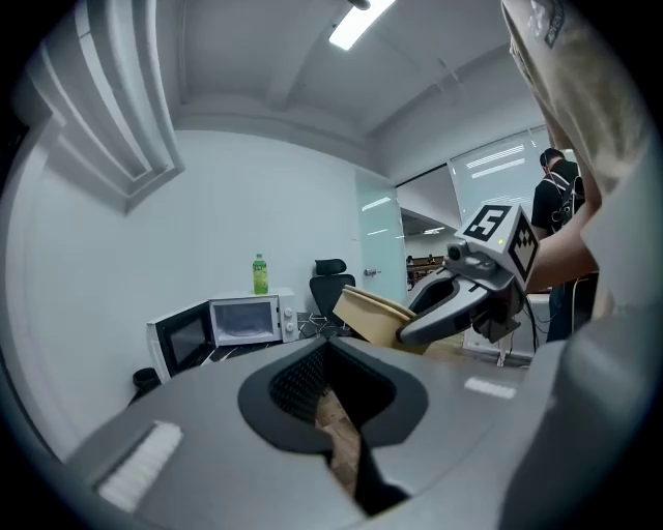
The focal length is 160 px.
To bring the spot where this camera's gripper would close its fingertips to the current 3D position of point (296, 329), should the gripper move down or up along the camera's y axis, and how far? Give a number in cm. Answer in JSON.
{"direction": "down", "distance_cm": 27.6}

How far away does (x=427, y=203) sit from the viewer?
131.63 inches

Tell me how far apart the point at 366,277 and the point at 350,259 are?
1.048 ft

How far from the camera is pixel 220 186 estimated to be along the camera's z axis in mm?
1149

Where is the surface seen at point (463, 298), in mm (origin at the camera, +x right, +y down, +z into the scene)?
(132, 35, 127)

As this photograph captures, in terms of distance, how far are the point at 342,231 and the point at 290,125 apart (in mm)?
1599

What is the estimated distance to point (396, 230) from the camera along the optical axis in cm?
228.0

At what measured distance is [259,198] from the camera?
1.338 meters

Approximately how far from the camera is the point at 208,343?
553 millimetres

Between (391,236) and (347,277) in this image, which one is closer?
(347,277)

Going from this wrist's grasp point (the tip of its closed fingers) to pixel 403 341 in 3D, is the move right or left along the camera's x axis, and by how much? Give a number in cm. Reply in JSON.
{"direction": "right", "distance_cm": 6.5}

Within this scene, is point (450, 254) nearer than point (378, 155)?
Yes

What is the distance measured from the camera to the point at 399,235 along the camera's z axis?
7.560ft

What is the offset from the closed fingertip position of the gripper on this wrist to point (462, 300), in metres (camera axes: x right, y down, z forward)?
(0.122, -0.016, 0.016)

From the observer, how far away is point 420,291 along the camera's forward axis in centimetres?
18.3

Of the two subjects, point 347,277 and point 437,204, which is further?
point 437,204

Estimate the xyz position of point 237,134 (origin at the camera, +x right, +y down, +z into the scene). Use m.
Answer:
(-0.987, -1.379, 1.228)

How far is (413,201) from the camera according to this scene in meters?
3.036

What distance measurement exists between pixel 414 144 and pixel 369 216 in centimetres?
150.0

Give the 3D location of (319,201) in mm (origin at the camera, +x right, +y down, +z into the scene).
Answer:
(-125, -696, 1670)

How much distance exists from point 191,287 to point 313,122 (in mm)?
2557

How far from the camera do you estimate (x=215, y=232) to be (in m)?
1.127

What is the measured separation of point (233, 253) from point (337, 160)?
170.3 centimetres

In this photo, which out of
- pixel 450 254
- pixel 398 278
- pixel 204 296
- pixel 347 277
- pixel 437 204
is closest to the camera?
pixel 450 254

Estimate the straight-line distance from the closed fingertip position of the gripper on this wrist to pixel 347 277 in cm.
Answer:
149.5

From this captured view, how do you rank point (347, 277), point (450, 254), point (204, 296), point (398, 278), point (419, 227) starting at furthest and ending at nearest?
point (419, 227) > point (398, 278) > point (347, 277) > point (204, 296) > point (450, 254)

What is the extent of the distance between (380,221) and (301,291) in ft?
4.860
